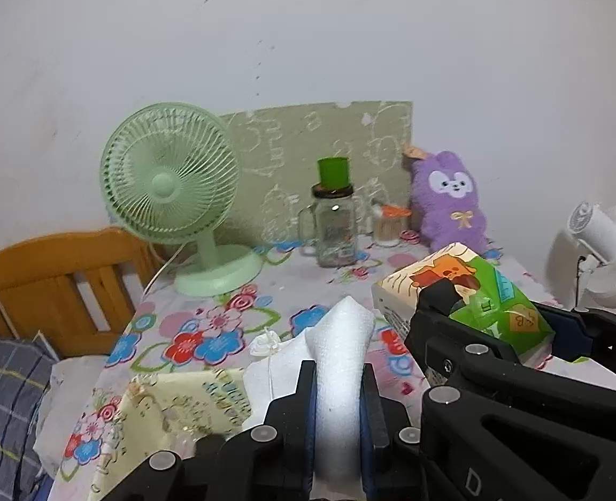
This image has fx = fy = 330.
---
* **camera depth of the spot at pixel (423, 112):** 24 inches
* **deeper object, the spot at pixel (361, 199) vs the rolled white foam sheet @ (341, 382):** the spot at pixel (361, 199)
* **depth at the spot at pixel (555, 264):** 30 inches
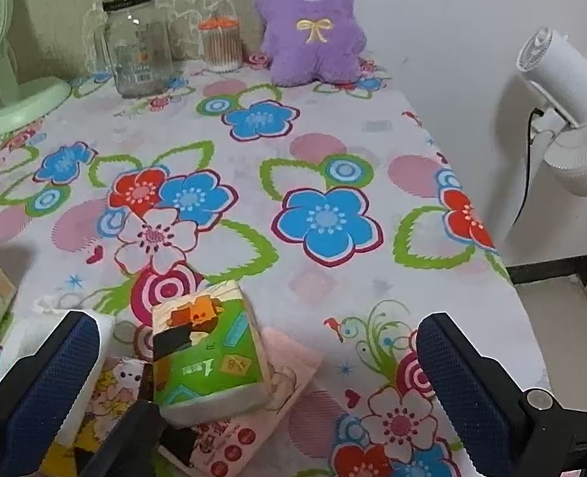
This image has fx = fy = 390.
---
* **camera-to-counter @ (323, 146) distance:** 14 inches
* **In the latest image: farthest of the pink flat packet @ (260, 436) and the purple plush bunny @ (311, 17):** the purple plush bunny
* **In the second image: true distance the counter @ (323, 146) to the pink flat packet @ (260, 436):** 11 inches
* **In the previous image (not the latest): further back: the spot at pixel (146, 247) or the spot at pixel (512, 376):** the spot at pixel (146, 247)
